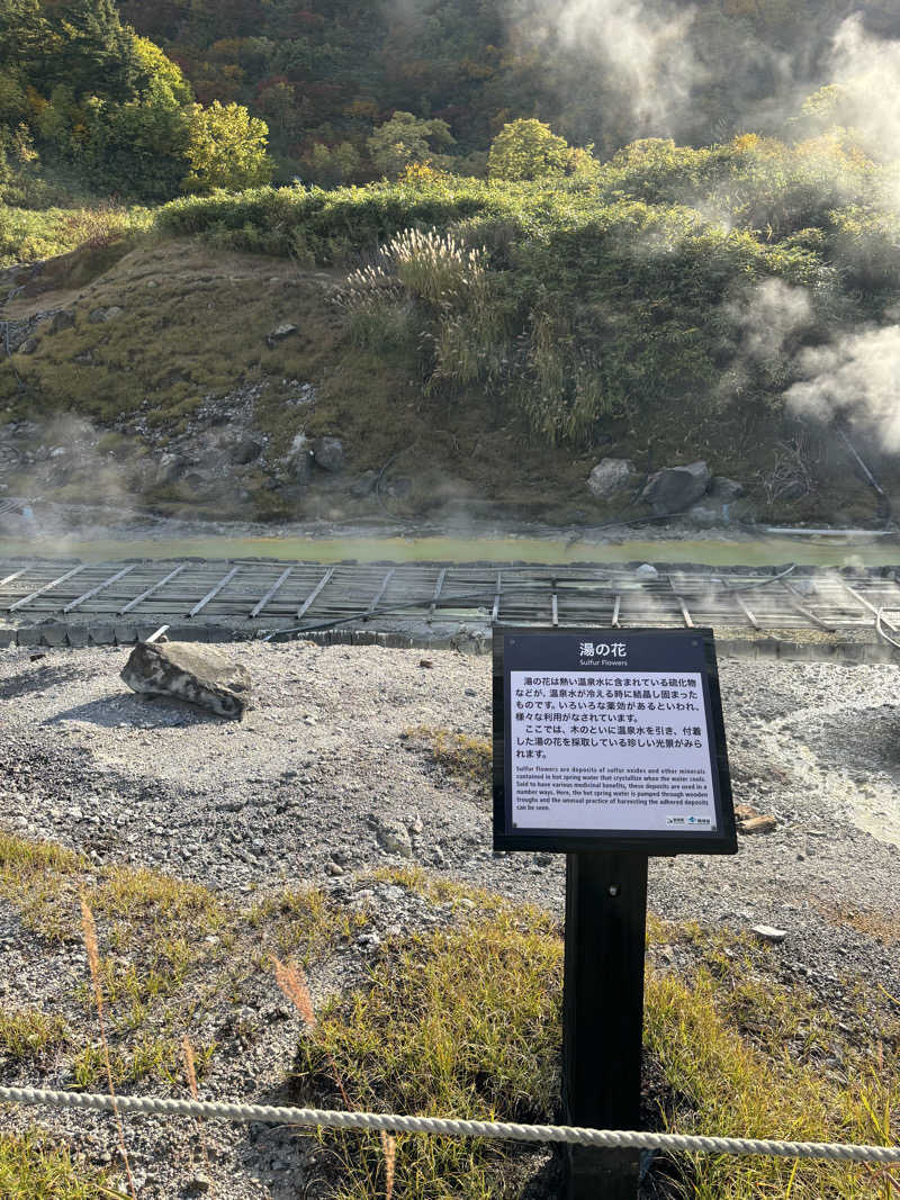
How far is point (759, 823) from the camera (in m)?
4.68
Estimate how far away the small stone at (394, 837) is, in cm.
444.5
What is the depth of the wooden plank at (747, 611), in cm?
778.5
